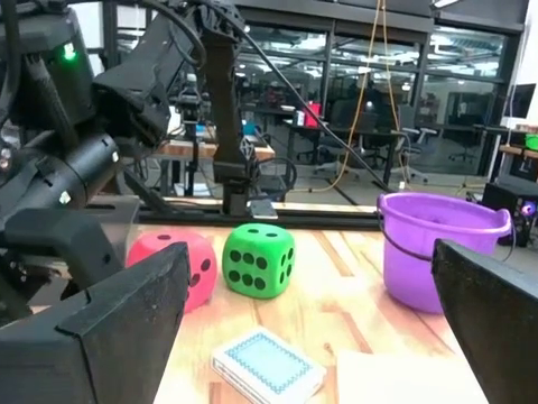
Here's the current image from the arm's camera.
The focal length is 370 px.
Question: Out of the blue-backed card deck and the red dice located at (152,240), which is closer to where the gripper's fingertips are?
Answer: The blue-backed card deck.

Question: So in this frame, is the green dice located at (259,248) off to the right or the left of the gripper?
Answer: Left.

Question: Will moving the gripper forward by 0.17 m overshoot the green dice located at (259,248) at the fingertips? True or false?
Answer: False.

